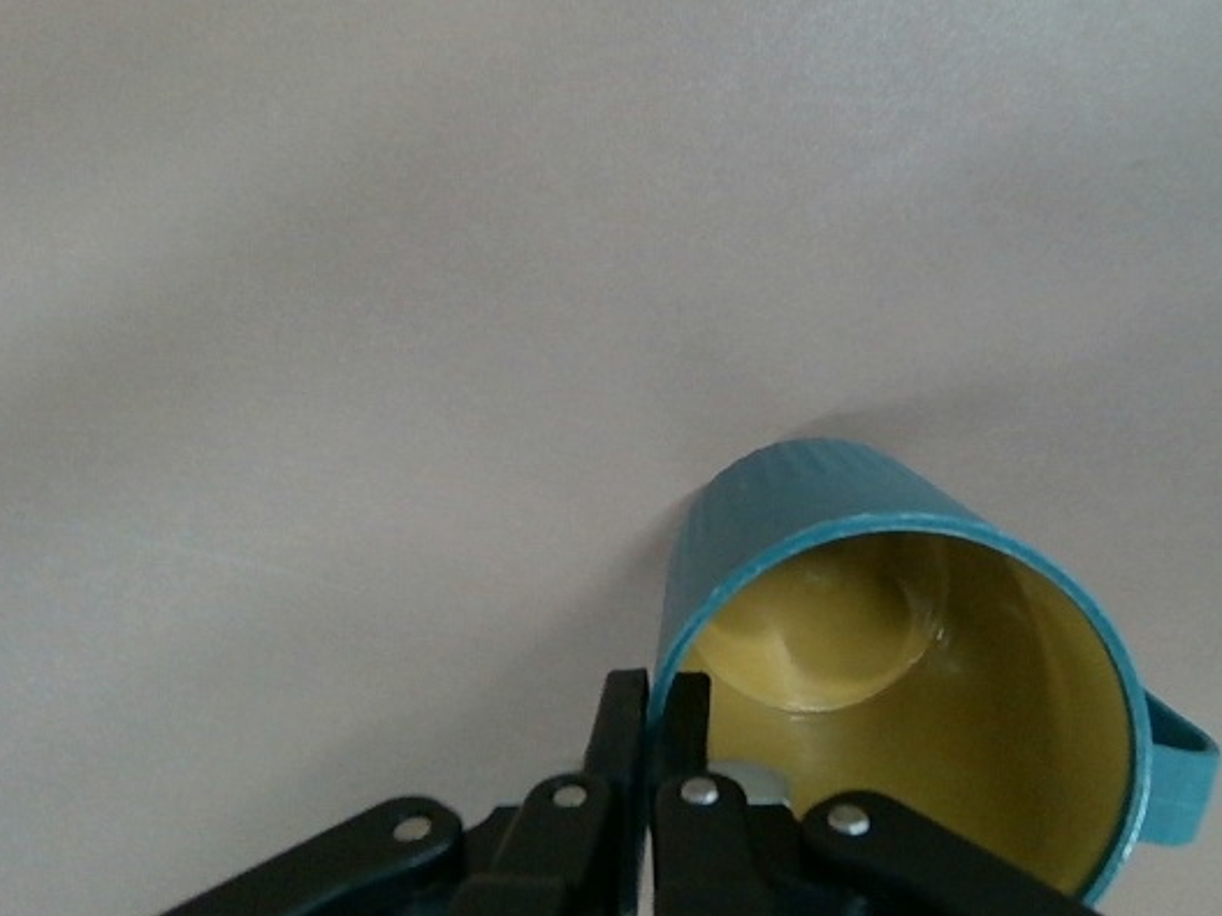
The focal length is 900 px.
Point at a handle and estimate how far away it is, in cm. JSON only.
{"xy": [1186, 754], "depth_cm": 16.1}
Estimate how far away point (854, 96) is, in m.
0.254
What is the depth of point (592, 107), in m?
0.253
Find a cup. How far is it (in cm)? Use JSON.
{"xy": [891, 645], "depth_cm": 22.6}
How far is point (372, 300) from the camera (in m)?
0.259
